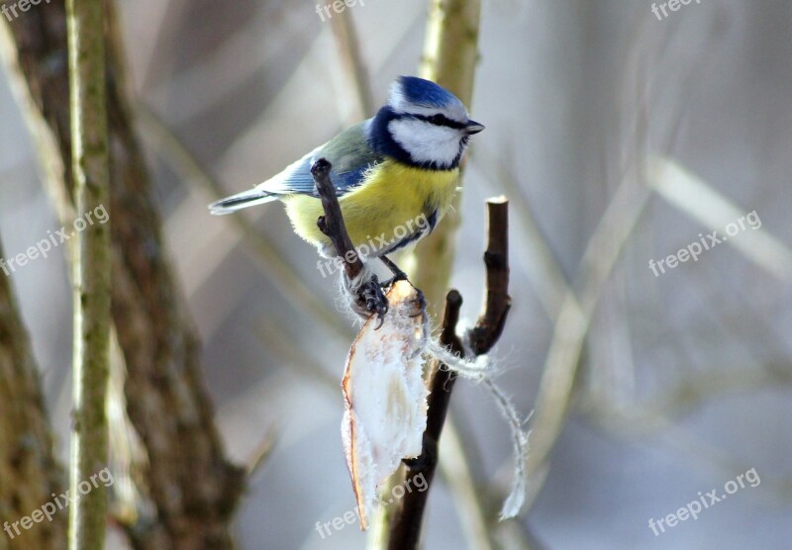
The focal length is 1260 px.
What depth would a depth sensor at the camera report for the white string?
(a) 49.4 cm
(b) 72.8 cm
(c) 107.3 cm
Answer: a
